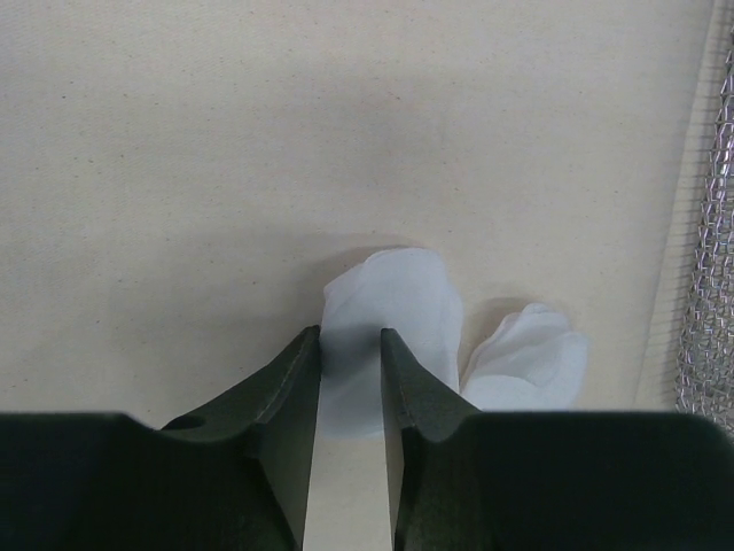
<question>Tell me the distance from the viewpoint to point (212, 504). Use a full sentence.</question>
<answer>The range from the camera to point (212, 504) is 2.2 in.</answer>
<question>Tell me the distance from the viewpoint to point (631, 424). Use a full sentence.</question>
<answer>The range from the camera to point (631, 424) is 1.3 in.</answer>
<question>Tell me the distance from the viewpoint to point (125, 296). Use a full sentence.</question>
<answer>The range from the camera to point (125, 296) is 5.1 in.</answer>
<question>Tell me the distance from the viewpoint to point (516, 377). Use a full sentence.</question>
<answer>The range from the camera to point (516, 377) is 6.6 in.</answer>
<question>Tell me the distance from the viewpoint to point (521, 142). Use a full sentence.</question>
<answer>The range from the camera to point (521, 142) is 6.0 in.</answer>
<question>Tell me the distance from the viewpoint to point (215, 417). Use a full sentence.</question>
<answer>The range from the camera to point (215, 417) is 3.0 in.</answer>
